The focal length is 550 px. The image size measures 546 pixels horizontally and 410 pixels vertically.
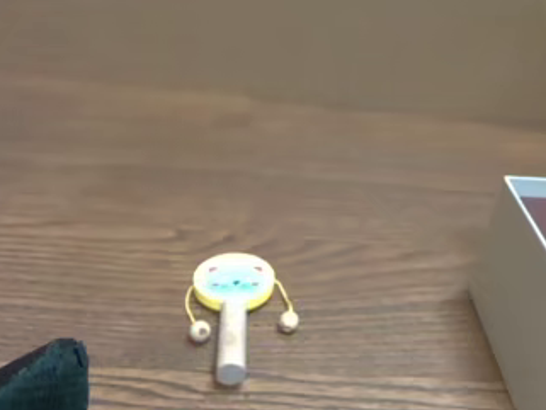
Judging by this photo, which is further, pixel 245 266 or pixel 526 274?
pixel 245 266

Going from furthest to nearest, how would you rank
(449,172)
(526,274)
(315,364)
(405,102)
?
(405,102) > (449,172) > (315,364) > (526,274)

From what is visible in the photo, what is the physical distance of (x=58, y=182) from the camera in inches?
17.90

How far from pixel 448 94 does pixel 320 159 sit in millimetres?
190

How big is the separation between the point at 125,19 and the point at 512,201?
443 mm

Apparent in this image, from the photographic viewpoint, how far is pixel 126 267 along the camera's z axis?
376 mm

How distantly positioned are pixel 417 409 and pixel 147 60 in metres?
0.460

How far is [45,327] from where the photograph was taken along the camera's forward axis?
1.088 ft

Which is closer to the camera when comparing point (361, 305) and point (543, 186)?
point (543, 186)

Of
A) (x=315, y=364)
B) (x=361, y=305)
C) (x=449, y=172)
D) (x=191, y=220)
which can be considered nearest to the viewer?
(x=315, y=364)

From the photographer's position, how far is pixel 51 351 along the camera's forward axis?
9.4 cm

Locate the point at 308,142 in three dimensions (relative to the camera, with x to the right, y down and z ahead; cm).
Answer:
(3.6, -6.2, 53.9)

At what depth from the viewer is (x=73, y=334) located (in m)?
0.329

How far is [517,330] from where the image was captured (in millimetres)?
291

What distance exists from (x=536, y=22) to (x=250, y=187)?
1.158 ft

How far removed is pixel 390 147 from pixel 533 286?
0.282 metres

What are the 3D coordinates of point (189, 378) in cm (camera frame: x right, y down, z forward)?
(-4.2, 9.0, 30.4)

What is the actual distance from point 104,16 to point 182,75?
0.312ft

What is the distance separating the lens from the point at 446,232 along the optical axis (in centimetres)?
42.5

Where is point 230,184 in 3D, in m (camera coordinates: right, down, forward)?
(-0.033, -0.017, 0.466)

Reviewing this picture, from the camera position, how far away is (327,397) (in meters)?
0.296

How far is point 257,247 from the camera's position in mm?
399

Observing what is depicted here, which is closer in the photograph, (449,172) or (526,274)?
(526,274)
